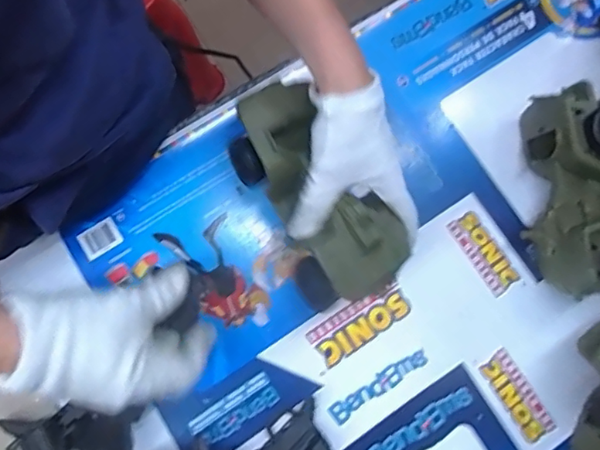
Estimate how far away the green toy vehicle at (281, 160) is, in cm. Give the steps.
Endpoints: (261, 88), (374, 294)
Real span: about 18.5 cm
Span in the image = sqrt((374 - 261)^2 + (294 - 88)^2) = 235 px
Focal length: about 540 px
Distance = focal length * real span / span in the image = 540 * 18.5 / 235 = 42.5 cm
